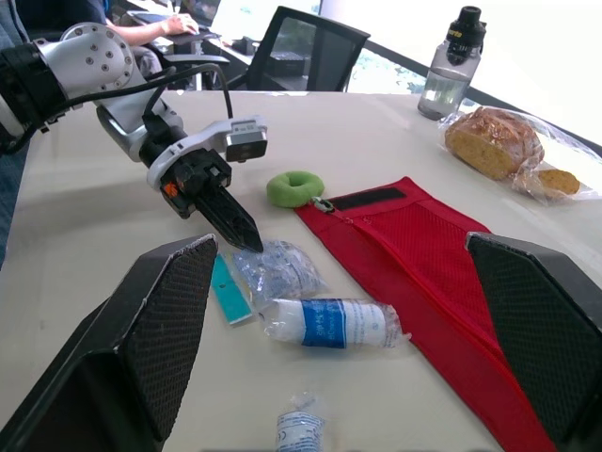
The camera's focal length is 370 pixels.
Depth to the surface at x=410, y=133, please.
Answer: 64.9cm.
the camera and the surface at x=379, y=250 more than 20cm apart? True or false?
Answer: True.
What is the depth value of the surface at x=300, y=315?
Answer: 26.4cm.
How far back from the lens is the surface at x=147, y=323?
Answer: 6.3cm.
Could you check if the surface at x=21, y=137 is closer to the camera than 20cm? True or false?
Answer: False.
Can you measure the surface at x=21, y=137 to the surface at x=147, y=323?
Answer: 33.0cm.
